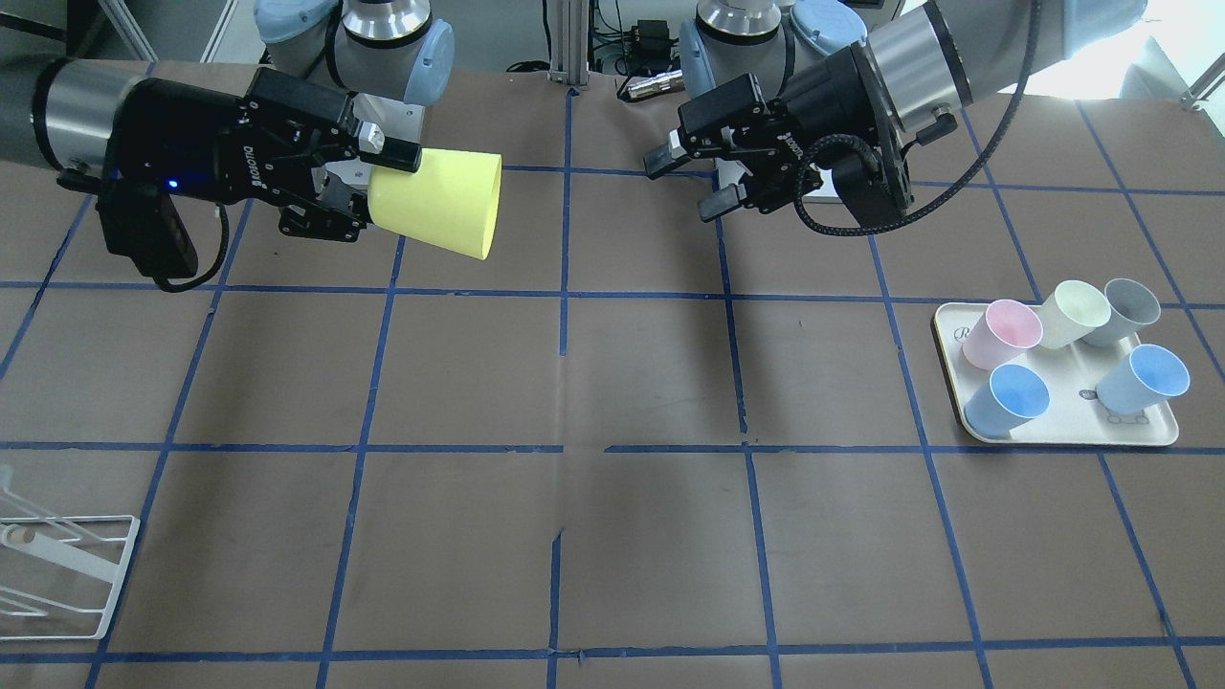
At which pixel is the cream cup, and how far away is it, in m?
(1075, 308), 0.939 m
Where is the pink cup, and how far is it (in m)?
(1005, 327), 0.922 m
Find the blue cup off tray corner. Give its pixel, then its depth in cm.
(1013, 395), 87.5 cm
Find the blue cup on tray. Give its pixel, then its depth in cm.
(1143, 380), 88.0 cm
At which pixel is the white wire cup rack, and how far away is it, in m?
(61, 576), 0.741 m
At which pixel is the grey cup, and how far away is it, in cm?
(1132, 308), 93.4 cm
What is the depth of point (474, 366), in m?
0.91
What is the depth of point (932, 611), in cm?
77.1
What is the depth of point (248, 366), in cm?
89.4
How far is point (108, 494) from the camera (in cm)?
79.7
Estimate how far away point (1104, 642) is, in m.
0.77
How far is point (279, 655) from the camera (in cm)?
71.8
